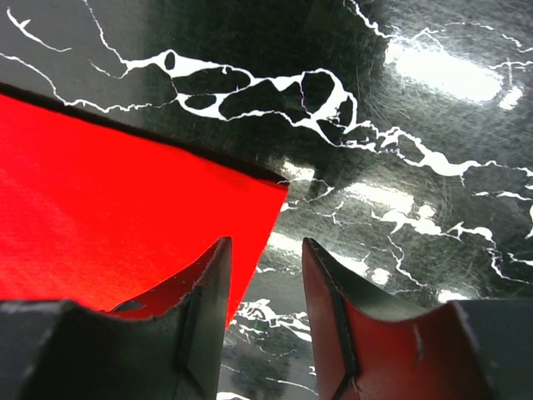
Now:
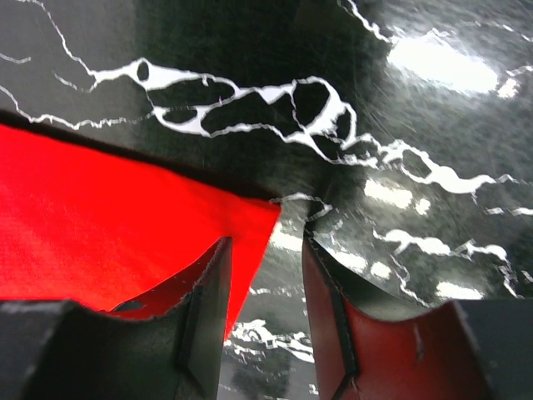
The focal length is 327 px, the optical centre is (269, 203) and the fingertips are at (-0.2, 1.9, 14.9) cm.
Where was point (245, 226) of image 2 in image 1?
[255, 206]
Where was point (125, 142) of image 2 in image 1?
[149, 125]
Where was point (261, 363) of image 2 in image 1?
[264, 343]
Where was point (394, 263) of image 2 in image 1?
[390, 243]
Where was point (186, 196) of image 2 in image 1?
[202, 176]
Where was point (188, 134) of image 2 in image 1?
[207, 118]
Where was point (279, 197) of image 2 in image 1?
[287, 179]
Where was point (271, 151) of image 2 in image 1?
[281, 135]
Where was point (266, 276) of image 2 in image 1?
[271, 254]
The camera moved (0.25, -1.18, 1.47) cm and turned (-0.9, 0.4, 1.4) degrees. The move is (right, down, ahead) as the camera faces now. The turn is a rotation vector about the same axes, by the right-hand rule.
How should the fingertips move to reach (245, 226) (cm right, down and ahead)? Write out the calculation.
In image 1: (255, 206)
Lens distortion: small
Corrected for the turn = (255, 206) rotated by (0.9, -0.4, -1.4) degrees = (253, 201)
Disparity in y = 201 − 226 = -25 px
Pixels from centre = 201 − 203 = -2 px
Depth = (focal length × move down − pixels from centre × move ahead) / disparity = (327 × (-1.18) − (-2) × 1.47) / (-25) = (-385.86 − (-2.94)) / (-25) = -382.92 / (-25) = 15.3 cm
Right of the camera = (x − centre x) × depth / focal length = (245 − 269) × 15.3 / 327 = -1.1 cm
Down from the camera = (y − centre y) × depth / focal length = (226 − 203) × 15.3 / 327 = 1.1 cm
Offset = (right, down, depth) − fingertips = (-1.1, 1.1, 15.3) − (-0.2, 1.9, 14.9) = (-0.9, -0.8, 0.4) cm
Would closing now pinch that exact spot? maybe
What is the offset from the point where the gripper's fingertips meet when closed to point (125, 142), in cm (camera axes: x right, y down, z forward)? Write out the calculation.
In image 1: (149, 125)
Lens distortion: small
Corrected for the turn = (149, 125) rotated by (0.9, -0.4, -1.4) degrees = (144, 122)
Disparity in y = 122 − 142 = -20 px
Pixels from centre = 122 − 203 = -81 px
Depth = (focal length × move down − pixels from centre × move ahead) / disparity = (327 × (-1.18) − (-81) × 1.47) / (-20) = (-385.86 − (-119.07)) / (-20) = -266.79 / (-20) = 13.3 cm
Right of the camera = (x − centre x) × depth / focal length = (125 − 269) × 13.3 / 327 = -5.9 cm
Down from the camera = (y − centre y) × depth / focal length = (142 − 203) × 13.3 / 327 = -2.5 cm
Offset = (right, down, depth) − fingertips = (-5.9, -2.5, 13.3) − (-0.2, 1.9, 14.9) = (-5.7, -4.4, -1.6) cm
Would closing now pinch that exact spot? no
